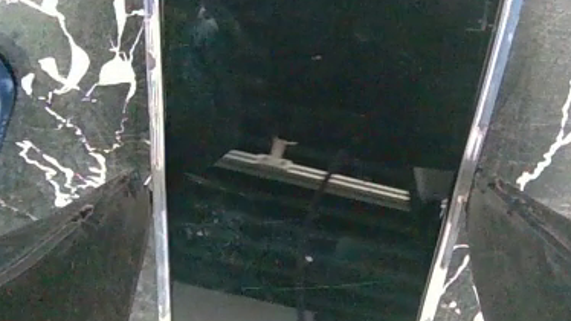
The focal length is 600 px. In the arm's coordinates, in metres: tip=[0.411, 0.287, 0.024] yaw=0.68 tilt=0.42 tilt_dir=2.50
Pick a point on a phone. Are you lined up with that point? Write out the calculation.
Phone: at (330, 19)
Spot straight below the gripper: (307, 179)
Offset right in the image ≈ 0.006 m
Offset up in the image ≈ 0.042 m
Image right, in the arm's axes = (cos(yaw), sin(yaw)) = (cos(0.68), sin(0.68)) = (0.778, 0.629)
Image up, in the arm's axes = (-sin(yaw), cos(yaw)) = (-0.629, 0.778)
Move = offset right * image right + offset up * image up = 0.006 * (0.778, 0.629) + 0.042 * (-0.629, 0.778) = (-0.022, 0.036) m
New position = tip + move = (0.411, 0.287) + (-0.022, 0.036) = (0.389, 0.323) m
Distance to move = sqrt((-0.022)^2 + 0.036^2) = 0.042 m
Lined up (within 0.02 m)? 0.042 >= 0.02, so no
